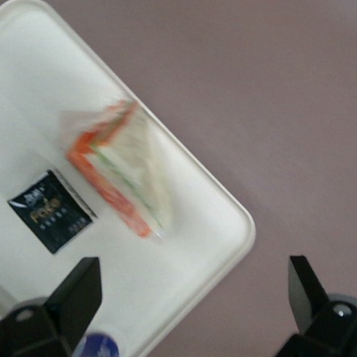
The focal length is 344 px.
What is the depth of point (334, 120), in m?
0.422
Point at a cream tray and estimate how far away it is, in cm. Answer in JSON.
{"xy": [3, 90], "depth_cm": 37.3}
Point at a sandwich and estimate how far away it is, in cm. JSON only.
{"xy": [118, 165], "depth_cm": 29.8}
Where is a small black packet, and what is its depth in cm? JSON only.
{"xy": [51, 210], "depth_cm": 34.9}
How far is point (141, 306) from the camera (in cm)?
38.6
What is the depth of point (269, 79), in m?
0.412
